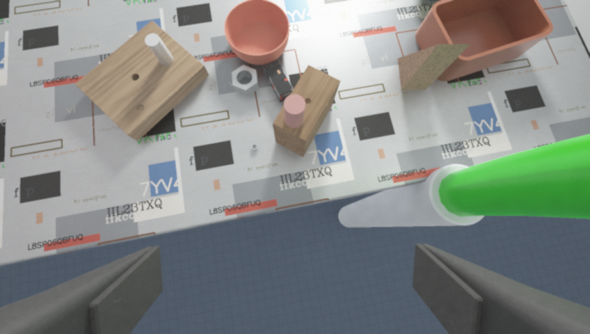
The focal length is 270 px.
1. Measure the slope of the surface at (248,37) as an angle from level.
Roughly 0 degrees
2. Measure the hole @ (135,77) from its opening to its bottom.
Roughly 0.9 cm
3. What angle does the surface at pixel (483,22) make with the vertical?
Roughly 90 degrees
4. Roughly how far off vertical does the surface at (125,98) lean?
Roughly 90 degrees
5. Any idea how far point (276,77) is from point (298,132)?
Roughly 12.8 cm
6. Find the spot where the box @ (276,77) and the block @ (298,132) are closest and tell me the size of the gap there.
Roughly 1.3 cm
